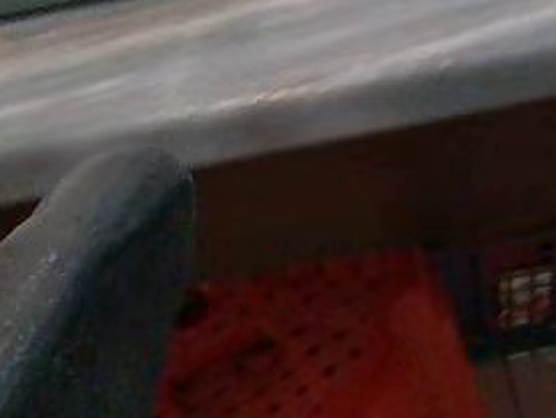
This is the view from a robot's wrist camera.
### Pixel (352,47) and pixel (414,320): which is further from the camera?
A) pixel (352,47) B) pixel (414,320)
B)

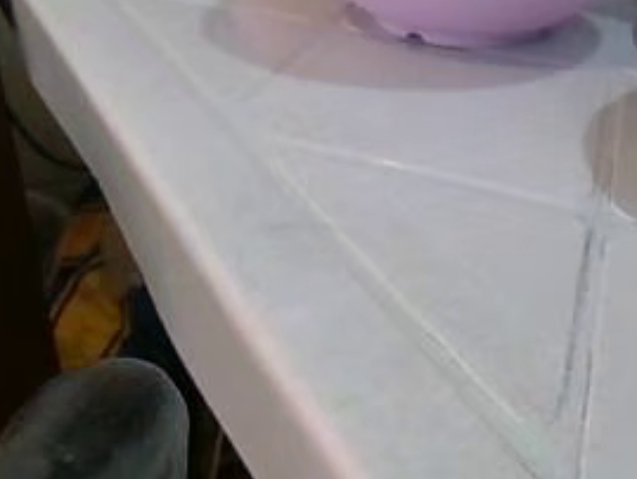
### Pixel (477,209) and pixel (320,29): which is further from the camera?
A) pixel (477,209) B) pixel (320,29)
B)

